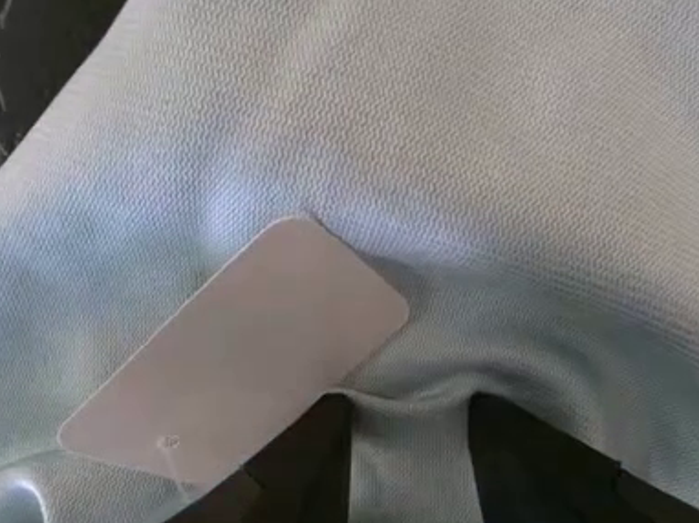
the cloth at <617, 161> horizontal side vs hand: right
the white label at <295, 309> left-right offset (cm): 2.1 left
